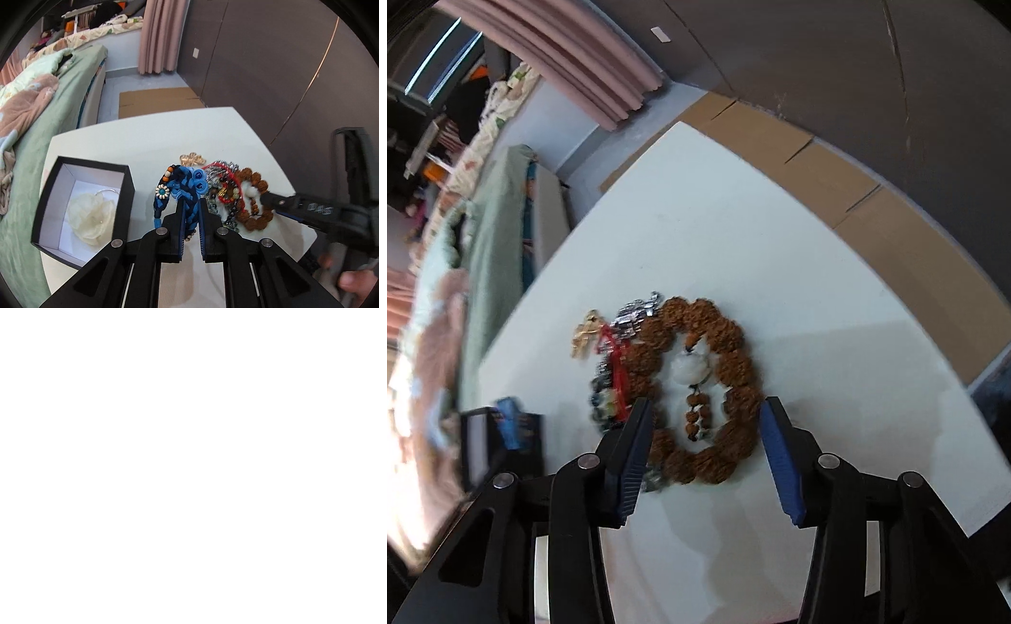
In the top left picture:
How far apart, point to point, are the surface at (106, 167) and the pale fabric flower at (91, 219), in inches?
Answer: It comes to 2.6 in.
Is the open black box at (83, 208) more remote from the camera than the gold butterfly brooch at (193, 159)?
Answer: no
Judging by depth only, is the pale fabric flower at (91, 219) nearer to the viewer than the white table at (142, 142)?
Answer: yes
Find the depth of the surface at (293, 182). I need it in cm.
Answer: Around 53.9 cm.
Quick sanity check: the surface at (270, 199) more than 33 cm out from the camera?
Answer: no
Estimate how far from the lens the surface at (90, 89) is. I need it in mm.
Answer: Roughly 624 mm.
